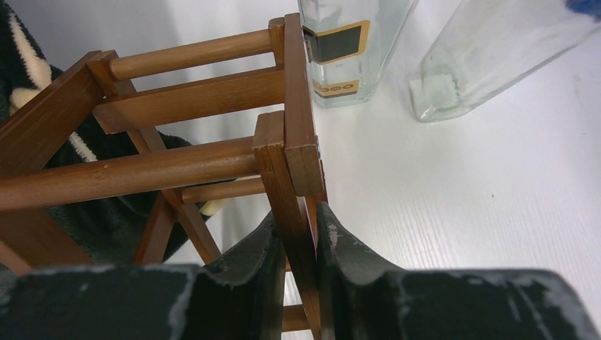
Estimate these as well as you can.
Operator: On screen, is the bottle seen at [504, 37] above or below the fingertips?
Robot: Above
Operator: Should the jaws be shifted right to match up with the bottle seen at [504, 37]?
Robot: Yes
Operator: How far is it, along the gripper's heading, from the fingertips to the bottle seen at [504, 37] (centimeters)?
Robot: ~7.5 centimetres
